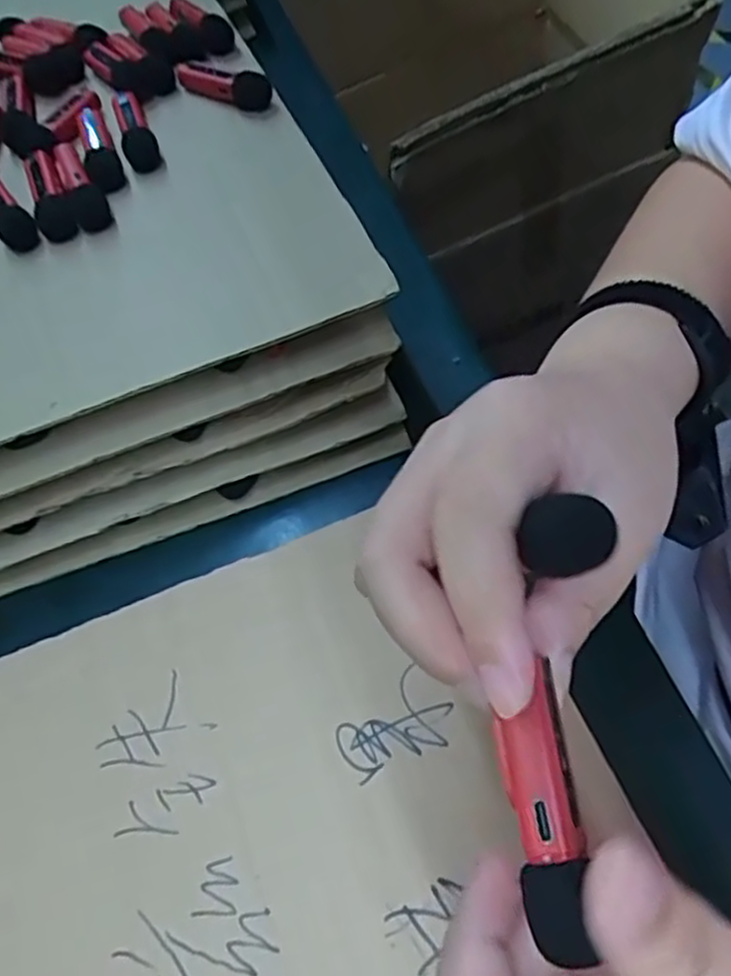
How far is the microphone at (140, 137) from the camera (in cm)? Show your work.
Edges: (122, 92), (149, 173)
True size across the view ≈ 5.0 cm
Apparent size = √((149 - 122)² + (173 - 92)²) = 85 px
Focal length ≈ 740 px
Distance = focal length × true size / apparent size = 740 × 5.0 / 85 = 43.5 cm
